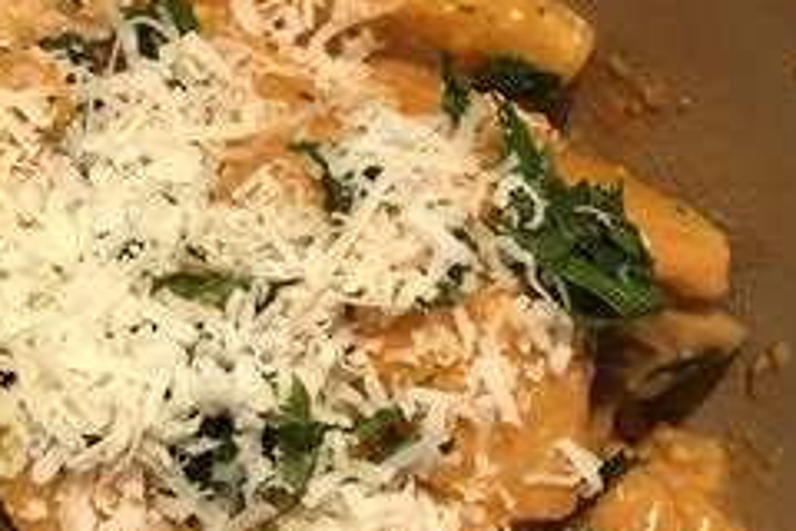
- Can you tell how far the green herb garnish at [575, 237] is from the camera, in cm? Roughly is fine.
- Approx. 33 cm
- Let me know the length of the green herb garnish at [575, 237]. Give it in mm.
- Approx. 25 mm
